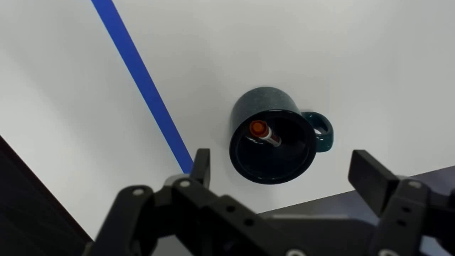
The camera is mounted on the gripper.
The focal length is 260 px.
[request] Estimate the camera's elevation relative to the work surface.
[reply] The lens's height over the work surface is 342 millimetres.
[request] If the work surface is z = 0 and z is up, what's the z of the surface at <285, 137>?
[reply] Relative to the work surface, the height of the surface at <285, 137> is 29 millimetres.
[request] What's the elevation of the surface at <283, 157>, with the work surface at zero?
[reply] The surface at <283, 157> is 57 millimetres above the work surface.
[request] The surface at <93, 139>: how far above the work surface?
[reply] Measured up from the work surface, the surface at <93, 139> is at 0 millimetres.
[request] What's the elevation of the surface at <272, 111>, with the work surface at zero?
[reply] Relative to the work surface, the height of the surface at <272, 111> is 88 millimetres.
